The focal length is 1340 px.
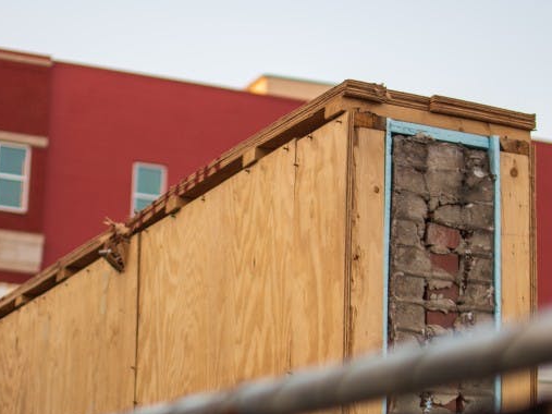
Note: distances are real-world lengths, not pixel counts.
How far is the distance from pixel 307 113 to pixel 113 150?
2868cm

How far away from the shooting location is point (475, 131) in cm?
850

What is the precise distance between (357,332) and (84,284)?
4.64 metres

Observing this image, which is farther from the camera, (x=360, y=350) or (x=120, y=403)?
(x=120, y=403)

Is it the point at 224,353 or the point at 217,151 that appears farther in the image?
the point at 217,151

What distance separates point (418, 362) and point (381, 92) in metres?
6.01

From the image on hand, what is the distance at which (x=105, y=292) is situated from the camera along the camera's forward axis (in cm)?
1129

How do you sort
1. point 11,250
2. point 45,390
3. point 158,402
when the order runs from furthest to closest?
point 11,250, point 45,390, point 158,402

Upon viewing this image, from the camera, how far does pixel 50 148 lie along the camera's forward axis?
118 feet

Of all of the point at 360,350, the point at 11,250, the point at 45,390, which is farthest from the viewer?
the point at 11,250

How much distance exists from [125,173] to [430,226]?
28715 millimetres

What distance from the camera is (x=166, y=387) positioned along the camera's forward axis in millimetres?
9707

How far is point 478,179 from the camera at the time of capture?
8.46m

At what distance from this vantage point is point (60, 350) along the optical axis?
12.2 meters

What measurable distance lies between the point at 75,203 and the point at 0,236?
7.56 ft

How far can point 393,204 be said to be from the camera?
26.6ft

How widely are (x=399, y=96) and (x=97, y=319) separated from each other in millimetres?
4217

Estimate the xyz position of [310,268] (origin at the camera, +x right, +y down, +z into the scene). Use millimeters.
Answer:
(208, 369, 8052)

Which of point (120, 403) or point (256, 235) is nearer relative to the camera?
point (256, 235)

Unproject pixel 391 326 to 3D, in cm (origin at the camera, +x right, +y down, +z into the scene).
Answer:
(68, 70, 791)

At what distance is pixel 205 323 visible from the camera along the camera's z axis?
9214 millimetres

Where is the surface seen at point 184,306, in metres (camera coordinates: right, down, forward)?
(-0.66, 0.71, 9.59)

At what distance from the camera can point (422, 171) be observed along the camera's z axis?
8.29 metres
